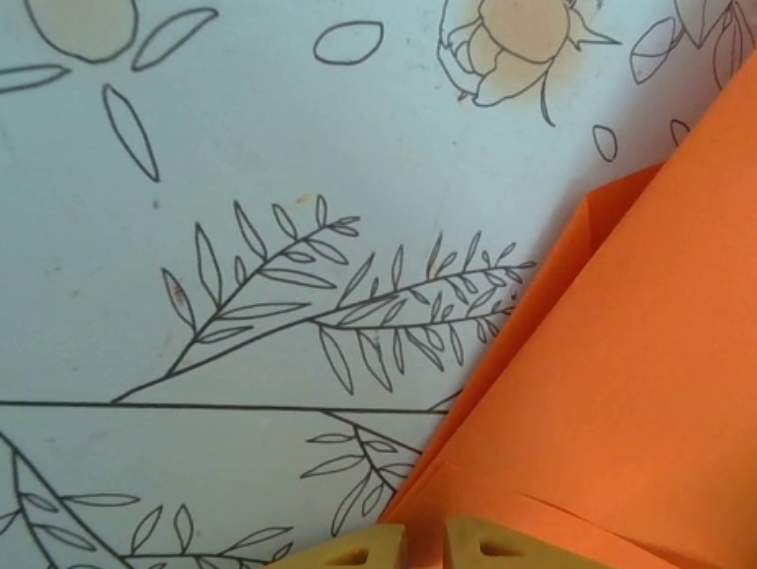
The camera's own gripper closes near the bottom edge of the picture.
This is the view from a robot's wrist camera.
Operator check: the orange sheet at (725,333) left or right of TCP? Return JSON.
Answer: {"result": "right"}
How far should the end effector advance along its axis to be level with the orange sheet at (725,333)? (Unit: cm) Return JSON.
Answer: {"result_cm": 2.6}
